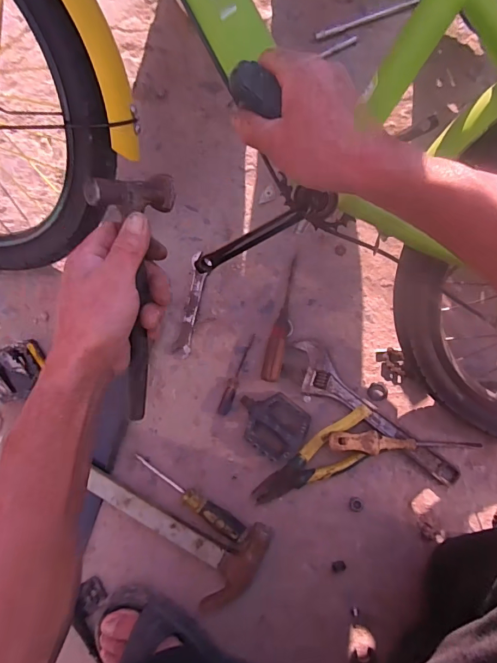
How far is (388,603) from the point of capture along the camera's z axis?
52.0 cm

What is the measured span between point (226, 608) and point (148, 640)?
0.10 meters

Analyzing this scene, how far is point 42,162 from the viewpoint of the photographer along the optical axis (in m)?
0.69

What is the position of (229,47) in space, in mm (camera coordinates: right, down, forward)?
(-15, -255, 374)

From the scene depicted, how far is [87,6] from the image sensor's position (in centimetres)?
42.3

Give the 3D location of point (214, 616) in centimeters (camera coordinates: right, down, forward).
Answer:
(-4.3, 39.0, 54.6)

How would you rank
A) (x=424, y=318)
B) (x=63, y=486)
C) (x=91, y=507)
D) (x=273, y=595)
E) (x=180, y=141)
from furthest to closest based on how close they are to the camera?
(x=180, y=141)
(x=91, y=507)
(x=273, y=595)
(x=424, y=318)
(x=63, y=486)

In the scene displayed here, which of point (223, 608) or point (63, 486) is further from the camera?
point (223, 608)

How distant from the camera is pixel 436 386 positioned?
19.31 inches

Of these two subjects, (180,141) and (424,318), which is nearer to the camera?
(424,318)

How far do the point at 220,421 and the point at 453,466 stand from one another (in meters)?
0.33

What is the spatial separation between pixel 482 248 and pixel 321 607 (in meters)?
0.51

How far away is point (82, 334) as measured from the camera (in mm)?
310

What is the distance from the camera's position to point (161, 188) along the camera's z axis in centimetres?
36.0

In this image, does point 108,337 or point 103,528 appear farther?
point 103,528

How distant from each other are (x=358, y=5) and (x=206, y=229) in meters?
0.43

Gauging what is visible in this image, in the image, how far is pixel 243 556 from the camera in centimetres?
52.7

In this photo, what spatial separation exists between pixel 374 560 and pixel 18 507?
44.9 cm

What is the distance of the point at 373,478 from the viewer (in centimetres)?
54.2

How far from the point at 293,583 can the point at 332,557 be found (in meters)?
0.06

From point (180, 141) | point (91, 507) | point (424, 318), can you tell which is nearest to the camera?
point (424, 318)

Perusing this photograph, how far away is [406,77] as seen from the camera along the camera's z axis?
358 millimetres

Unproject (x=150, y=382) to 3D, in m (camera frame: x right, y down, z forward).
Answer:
(-0.141, 0.076, 0.604)
